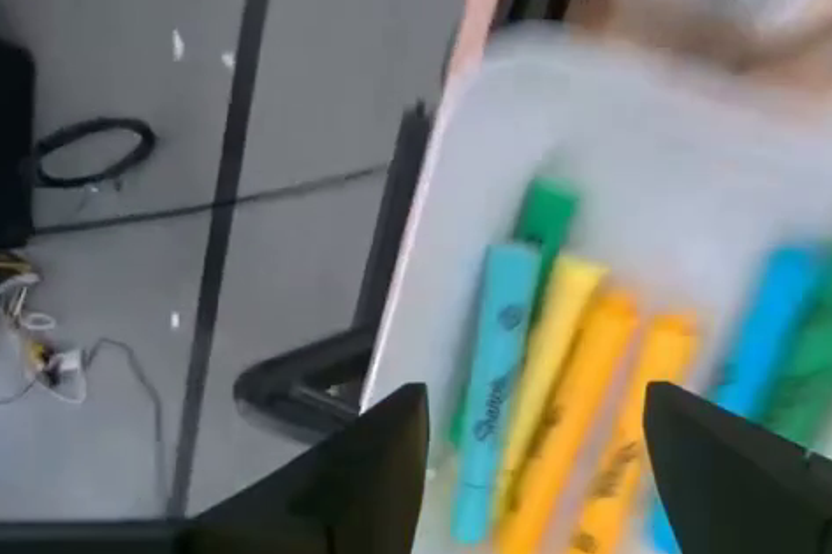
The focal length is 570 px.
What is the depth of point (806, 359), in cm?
18.2
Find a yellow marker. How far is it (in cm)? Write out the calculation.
Position in the image: (609, 326)
Endpoints: (543, 415), (584, 433)
Size in pixels = √((584 - 543)² + (433 - 415)²) = 45 px
Real size ≈ 1.7 cm
Distance from the camera = focal length · real size / size in pixels = 570 · 1.7 / 45 = 21.5 cm
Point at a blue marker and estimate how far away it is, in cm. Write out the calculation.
Position in the image: (510, 257)
Endpoints: (468, 390), (510, 396)
Size in pixels = √((510 - 468)² + (396 - 390)²) = 42 px
Real size ≈ 1.5 cm
Distance from the camera = focal length · real size / size in pixels = 570 · 1.5 / 42 = 20.4 cm
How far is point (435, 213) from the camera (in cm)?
15.2
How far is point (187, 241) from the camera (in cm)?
106.3
